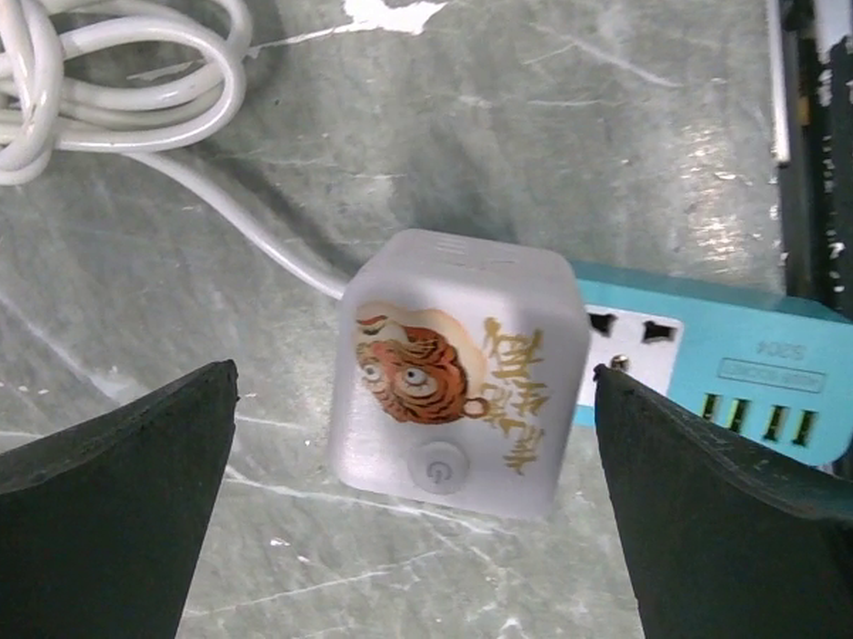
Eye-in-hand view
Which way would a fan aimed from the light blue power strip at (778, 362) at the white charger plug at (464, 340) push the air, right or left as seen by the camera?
left

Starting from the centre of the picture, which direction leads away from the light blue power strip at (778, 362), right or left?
left

